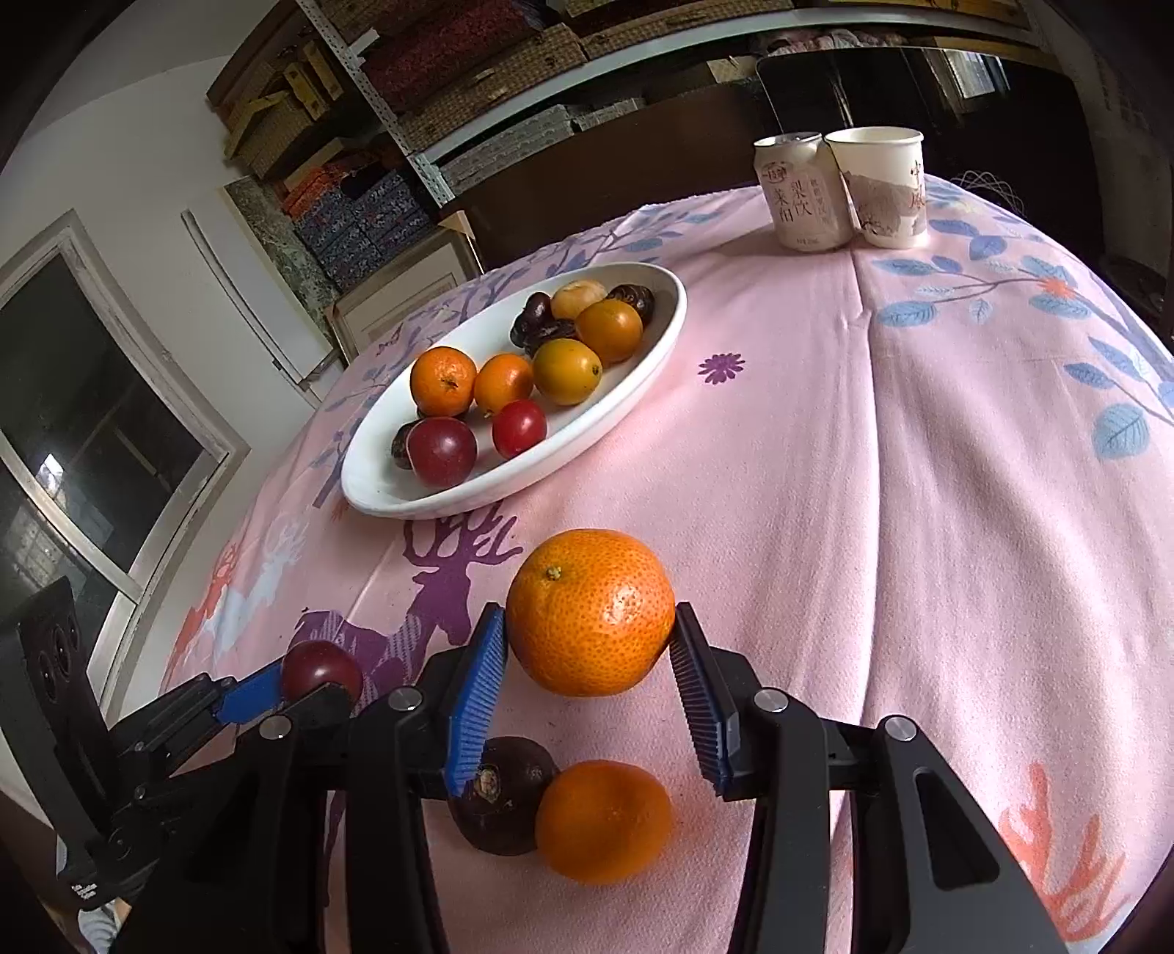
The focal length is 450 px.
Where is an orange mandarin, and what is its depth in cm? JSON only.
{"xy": [591, 610], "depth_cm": 10.3}
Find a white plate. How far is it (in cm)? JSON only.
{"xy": [646, 382], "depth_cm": 20.3}
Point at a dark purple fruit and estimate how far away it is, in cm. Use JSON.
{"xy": [507, 800], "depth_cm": 11.1}
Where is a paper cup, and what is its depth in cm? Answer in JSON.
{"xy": [885, 183], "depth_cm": 19.0}
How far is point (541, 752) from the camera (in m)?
0.124
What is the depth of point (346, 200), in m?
1.100
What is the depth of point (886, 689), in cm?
9.9
